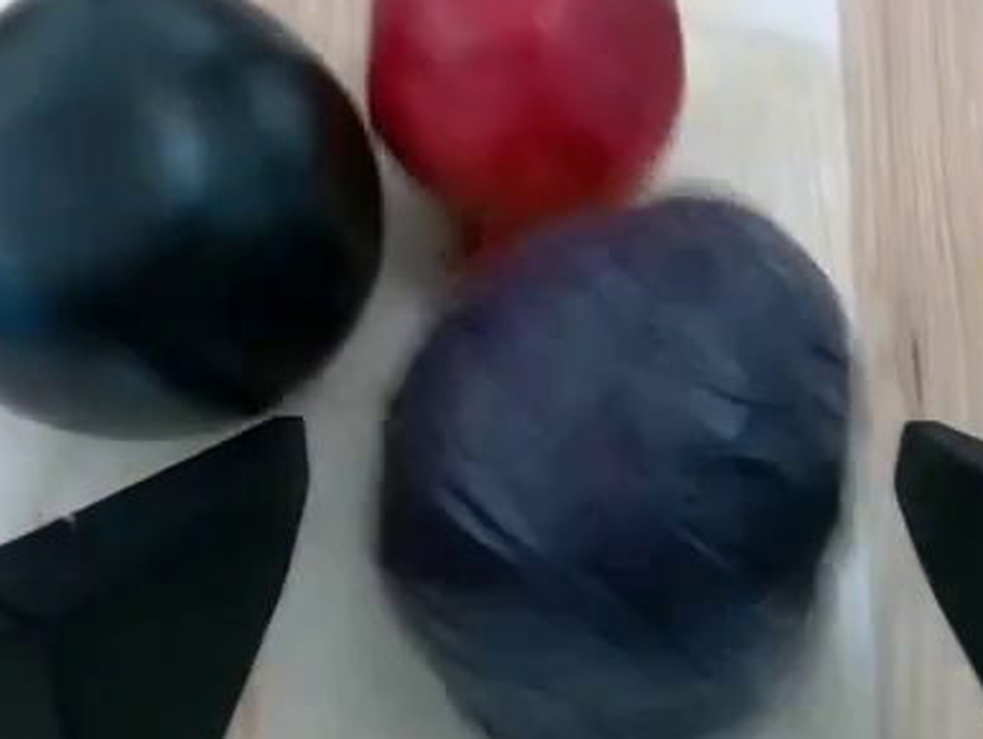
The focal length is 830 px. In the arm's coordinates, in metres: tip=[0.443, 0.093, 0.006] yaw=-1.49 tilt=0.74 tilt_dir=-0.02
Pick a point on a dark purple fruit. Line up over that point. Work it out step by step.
Dark purple fruit: pixel (617, 498)
Where the gripper would land: (608, 453)
Offset right in the image ≈ -0.006 m
Offset up in the image ≈ -0.012 m
Image right, in the arm's axes = (cos(yaw), sin(yaw)) = (cos(-1.49), sin(-1.49)) = (0.081, -0.997)
Image up, in the arm's axes = (-sin(yaw), cos(yaw)) = (0.997, 0.081)
Move = offset right × image right + offset up × image up = -0.006 × (0.081, -0.997) + (-0.012) × (0.997, 0.081) = (-0.012, 0.005) m
New position = tip + move = (0.443, 0.093) + (-0.012, 0.005) = (0.431, 0.098) m
Distance to move = √((-0.012)² + 0.005²) = 0.013 m
Lined up already (within 0.02 m)? 0.013 < 0.02, so yes
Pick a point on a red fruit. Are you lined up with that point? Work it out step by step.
Red fruit: pixel (530, 39)
Where the gripper would land: (608, 453)
Offset right in the image ≈ -0.014 m
Offset up in the image ≈ 0.042 m
Image right, in the arm's axes = (cos(yaw), sin(yaw)) = (cos(-1.49), sin(-1.49)) = (0.081, -0.997)
Image up, in the arm's axes = (-sin(yaw), cos(yaw)) = (0.997, 0.081)
Move = offset right × image right + offset up × image up = -0.014 × (0.081, -0.997) + 0.042 × (0.997, 0.081) = (0.041, 0.017) m
New position = tip + move = (0.443, 0.093) + (0.041, 0.017) = (0.484, 0.110) m
Distance to move = √(0.041² + 0.017²) = 0.044 m
Lined up (within 0.02 m)? 0.044 ≥ 0.02, so no
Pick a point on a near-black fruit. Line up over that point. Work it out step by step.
Near-black fruit: pixel (120, 194)
Where the gripper would land: (608, 453)
Offset right in the image ≈ -0.054 m
Offset up in the image ≈ 0.017 m
Image right, in the arm's axes = (cos(yaw), sin(yaw)) = (cos(-1.49), sin(-1.49)) = (0.081, -0.997)
Image up, in the arm's axes = (-sin(yaw), cos(yaw)) = (0.997, 0.081)
Move = offset right × image right + offset up × image up = -0.054 × (0.081, -0.997) + 0.017 × (0.997, 0.081) = (0.013, 0.055) m
New position = tip + move = (0.443, 0.093) + (0.013, 0.055) = (0.456, 0.148) m
Distance to move = √(0.013² + 0.055²) = 0.057 m
Lined up already (within 0.02 m)? 0.057 ≥ 0.02, so no
